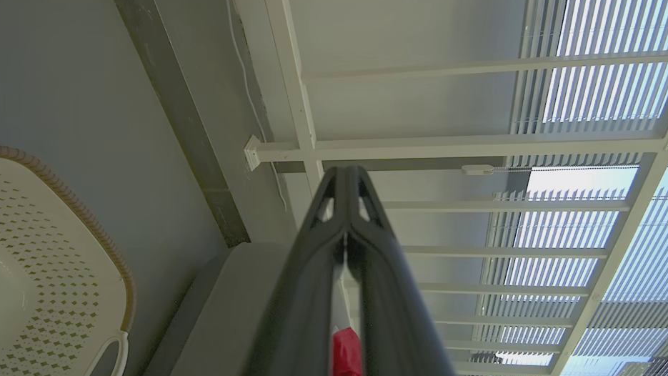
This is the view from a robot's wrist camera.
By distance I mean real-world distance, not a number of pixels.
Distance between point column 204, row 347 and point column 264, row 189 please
Roughly 516 mm.
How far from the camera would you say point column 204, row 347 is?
It's about 612 mm away.
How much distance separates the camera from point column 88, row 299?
That's 448 mm.
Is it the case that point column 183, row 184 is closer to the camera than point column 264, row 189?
Yes
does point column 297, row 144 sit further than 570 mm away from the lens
Yes
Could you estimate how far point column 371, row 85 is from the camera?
Estimated at 1002 mm.
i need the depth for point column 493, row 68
The depth is 899 mm.
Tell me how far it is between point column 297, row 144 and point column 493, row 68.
Approximately 559 mm.
